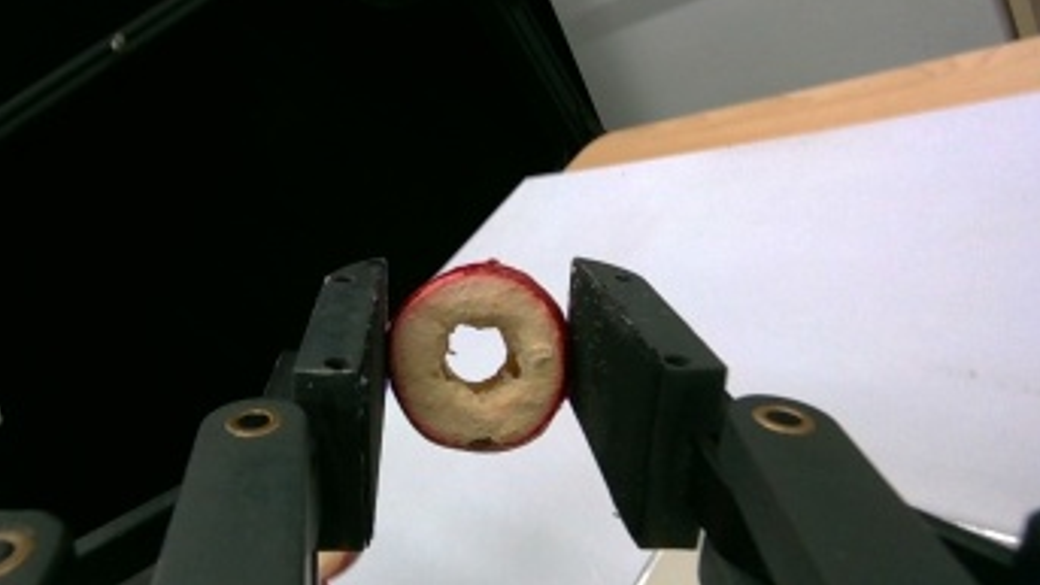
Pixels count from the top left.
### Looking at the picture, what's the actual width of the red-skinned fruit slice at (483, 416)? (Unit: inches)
0.9 in, roughly.

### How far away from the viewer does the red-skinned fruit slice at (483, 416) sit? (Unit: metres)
0.083 m.

